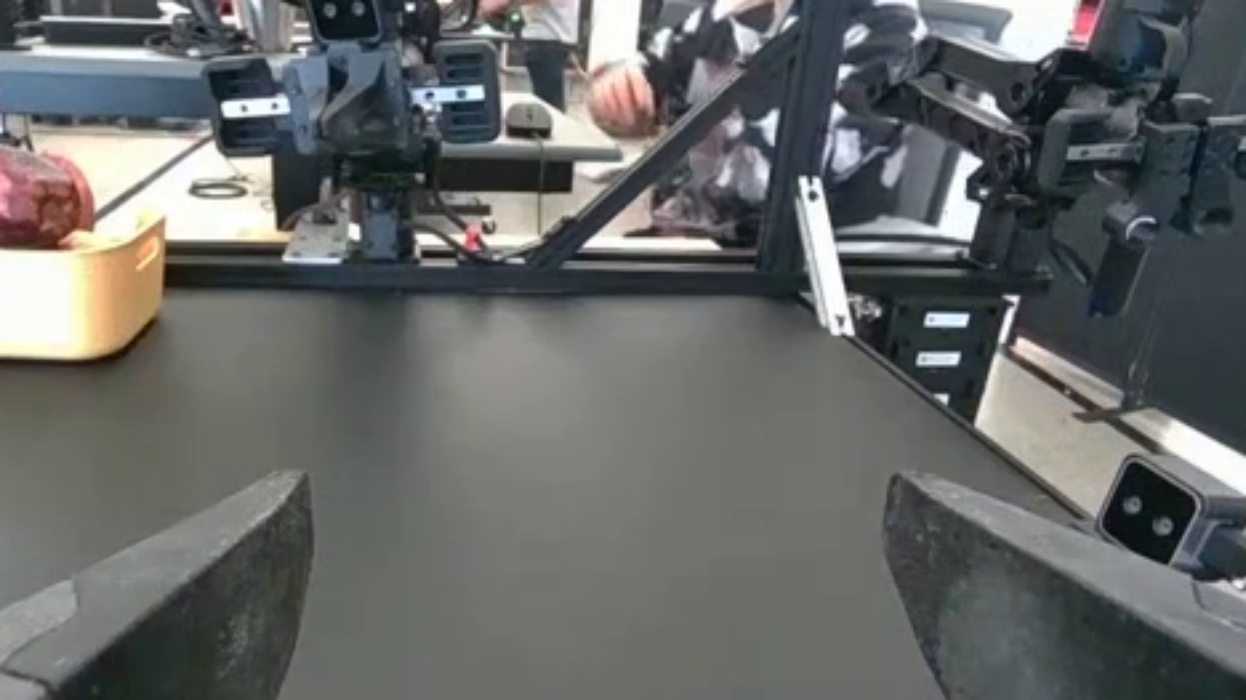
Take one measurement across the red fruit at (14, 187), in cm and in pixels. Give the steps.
True span ~ 5.7 cm
Edges: (14, 150), (14, 246)
Span in the image = 246 - 150 = 96 px
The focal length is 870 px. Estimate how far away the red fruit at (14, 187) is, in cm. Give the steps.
Depth = focal length * true span / span in the image = 870 * 5.7 / 96 = 51.7 cm
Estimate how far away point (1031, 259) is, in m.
0.85
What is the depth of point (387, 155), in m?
0.72
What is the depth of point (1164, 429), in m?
2.53
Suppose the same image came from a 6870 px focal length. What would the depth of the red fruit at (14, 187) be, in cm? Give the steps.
Depth = focal length * true span / span in the image = 6870 * 5.7 / 96 = 407.9 cm
